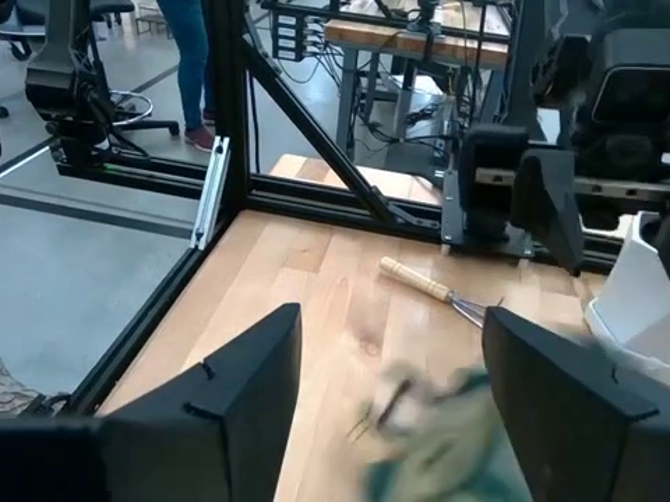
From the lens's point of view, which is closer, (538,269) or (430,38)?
(538,269)

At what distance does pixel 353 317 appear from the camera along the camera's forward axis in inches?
20.07

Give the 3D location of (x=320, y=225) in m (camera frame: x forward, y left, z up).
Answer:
(0.648, 0.020, 0.037)

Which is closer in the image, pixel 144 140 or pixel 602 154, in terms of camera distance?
pixel 602 154

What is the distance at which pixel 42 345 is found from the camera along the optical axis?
4.814 ft

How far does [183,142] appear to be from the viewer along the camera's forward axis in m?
2.63

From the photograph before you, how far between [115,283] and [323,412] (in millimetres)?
1526

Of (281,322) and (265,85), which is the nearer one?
(281,322)

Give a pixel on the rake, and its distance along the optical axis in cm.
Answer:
(430, 287), 54.4 cm

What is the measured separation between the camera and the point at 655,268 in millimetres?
411

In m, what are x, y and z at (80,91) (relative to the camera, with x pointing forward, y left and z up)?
(0.618, 0.341, 0.215)

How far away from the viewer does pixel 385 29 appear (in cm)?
170.6

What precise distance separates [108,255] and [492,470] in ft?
5.87

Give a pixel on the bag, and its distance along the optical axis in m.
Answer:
(448,424), 0.411 m

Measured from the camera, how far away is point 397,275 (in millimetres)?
563

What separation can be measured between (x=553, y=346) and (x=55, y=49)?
700 millimetres

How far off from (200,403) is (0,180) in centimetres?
268.5

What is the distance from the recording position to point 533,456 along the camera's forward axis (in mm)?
82

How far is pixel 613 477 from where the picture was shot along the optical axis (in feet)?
0.20
